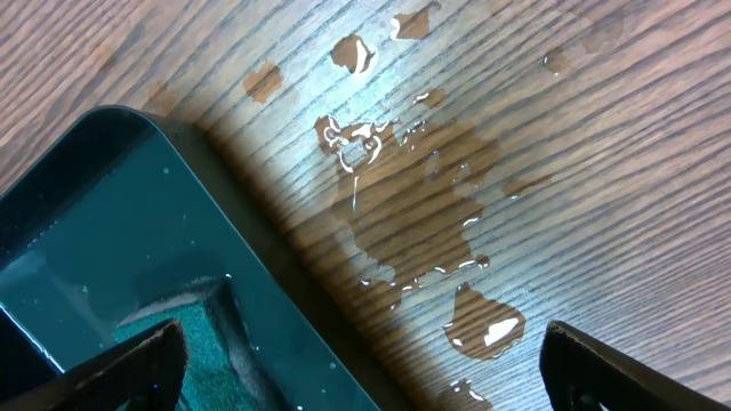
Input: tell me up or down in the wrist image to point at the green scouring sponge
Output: down
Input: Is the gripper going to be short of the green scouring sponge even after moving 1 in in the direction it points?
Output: yes
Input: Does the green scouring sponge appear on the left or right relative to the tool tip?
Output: left
